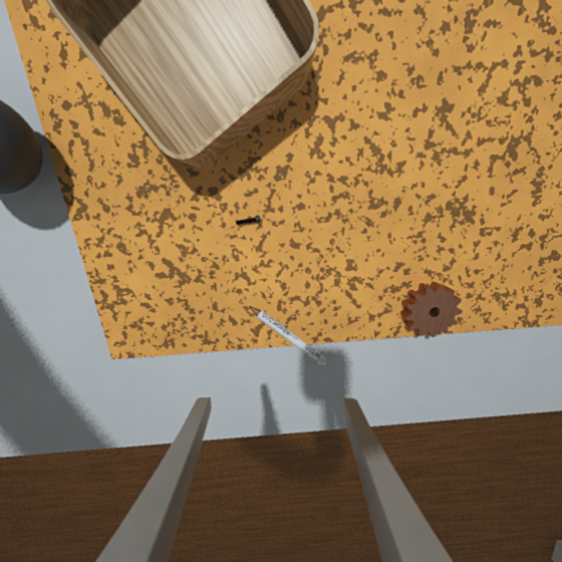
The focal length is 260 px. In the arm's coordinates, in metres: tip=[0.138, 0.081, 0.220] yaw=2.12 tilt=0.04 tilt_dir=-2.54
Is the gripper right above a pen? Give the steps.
Pen: at (289, 335)
Spot straight below the gripper: (278, 306)
Error right in the picture ≈ 0.010 m
Error up in the picture ≈ -0.026 m
Picture right, in the arm's axes = (cos(yaw), sin(yaw)) = (cos(2.12), sin(2.12)) = (-0.522, 0.853)
Picture up, in the arm's axes = (-sin(yaw), cos(yaw)) = (-0.853, -0.522)
Move = error right × picture right + error up × picture up = 0.010 × (-0.522, 0.853) + (-0.026) × (-0.853, -0.522) = (0.017, 0.022) m
Goal = tip + move = (0.138, 0.081) + (0.017, 0.022) = (0.155, 0.103) m
Distance to move = √(0.017² + 0.022²) = 0.028 m
Lined up (within 0.02 m)? 0.028 ≥ 0.02, so no
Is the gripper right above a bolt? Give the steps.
Bolt: at (248, 220)
Spot straight below the gripper: (278, 306)
Error right in the picture ≈ -0.026 m
Error up in the picture ≈ 0.079 m
Picture right, in the arm's axes = (cos(yaw), sin(yaw)) = (cos(2.12), sin(2.12)) = (-0.522, 0.853)
Picture up, in the arm's axes = (-sin(yaw), cos(yaw)) = (-0.853, -0.522)
Move = error right × picture right + error up × picture up = -0.026 × (-0.522, 0.853) + 0.079 × (-0.853, -0.522) = (-0.054, -0.063) m
Goal = tip + move = (0.138, 0.081) + (-0.054, -0.063) = (0.084, 0.018) m
Distance to move = √((-0.054)² + (-0.063)²) = 0.083 m
Lined up (within 0.02 m)? 0.083 ≥ 0.02, so no
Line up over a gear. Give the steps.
Gear: at (439, 312)
Spot straight below the gripper: (278, 306)
Error right in the picture ≈ 0.144 m
Error up in the picture ≈ 0.000 m
Picture right, in the arm's axes = (cos(yaw), sin(yaw)) = (cos(2.12), sin(2.12)) = (-0.522, 0.853)
Picture up, in the arm's axes = (-sin(yaw), cos(yaw)) = (-0.853, -0.522)
Move = error right × picture right + error up × picture up = 0.144 × (-0.522, 0.853) + 0.000 × (-0.853, -0.522) = (-0.075, 0.123) m
Goal = tip + move = (0.138, 0.081) + (-0.075, 0.123) = (0.063, 0.204) m
Distance to move = √((-0.075)² + 0.123²) = 0.144 m
Already lined up (within 0.02 m)? 0.144 ≥ 0.02, so no
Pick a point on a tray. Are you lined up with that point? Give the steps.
Tray: at (197, 63)
Spot straight below the gripper: (278, 306)
Error right in the picture ≈ -0.059 m
Error up in the picture ≈ 0.189 m
Picture right, in the arm's axes = (cos(yaw), sin(yaw)) = (cos(2.12), sin(2.12)) = (-0.522, 0.853)
Picture up, in the arm's axes = (-sin(yaw), cos(yaw)) = (-0.853, -0.522)
Move = error right × picture right + error up × picture up = -0.059 × (-0.522, 0.853) + 0.189 × (-0.853, -0.522) = (-0.130, -0.149) m
Goal = tip + move = (0.138, 0.081) + (-0.130, -0.149) = (0.008, -0.068) m
Distance to move = √((-0.130)² + (-0.149)²) = 0.198 m
Lined up (within 0.02 m)? 0.198 ≥ 0.02, so no
